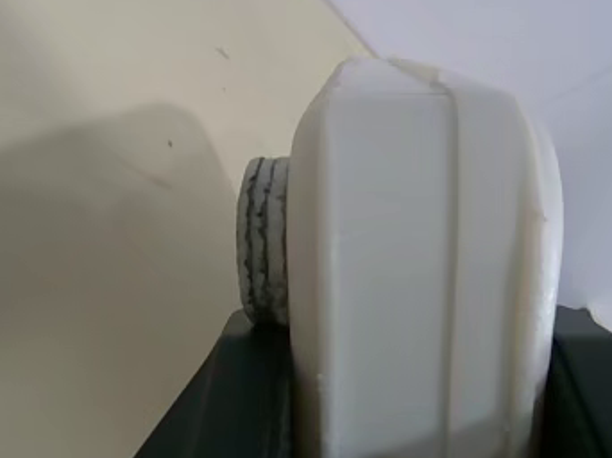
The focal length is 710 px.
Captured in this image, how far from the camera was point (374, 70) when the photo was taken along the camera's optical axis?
0.079 m

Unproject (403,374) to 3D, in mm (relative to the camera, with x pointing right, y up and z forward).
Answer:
(9, -14, 67)

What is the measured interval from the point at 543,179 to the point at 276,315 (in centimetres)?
3.2

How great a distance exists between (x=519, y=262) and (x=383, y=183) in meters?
0.015

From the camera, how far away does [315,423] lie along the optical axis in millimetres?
69

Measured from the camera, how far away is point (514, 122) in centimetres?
6.9

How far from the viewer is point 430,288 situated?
0.219 ft

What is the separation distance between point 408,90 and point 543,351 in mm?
30

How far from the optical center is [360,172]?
6.9 cm

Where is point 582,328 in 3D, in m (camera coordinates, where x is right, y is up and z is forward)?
(0.031, -0.011, 0.076)

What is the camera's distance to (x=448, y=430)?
6.8 cm

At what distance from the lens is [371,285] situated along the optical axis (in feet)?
0.221

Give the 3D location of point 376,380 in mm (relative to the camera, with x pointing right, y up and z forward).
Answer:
(7, -15, 67)

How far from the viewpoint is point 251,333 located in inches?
3.01

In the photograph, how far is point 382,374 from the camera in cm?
6.7
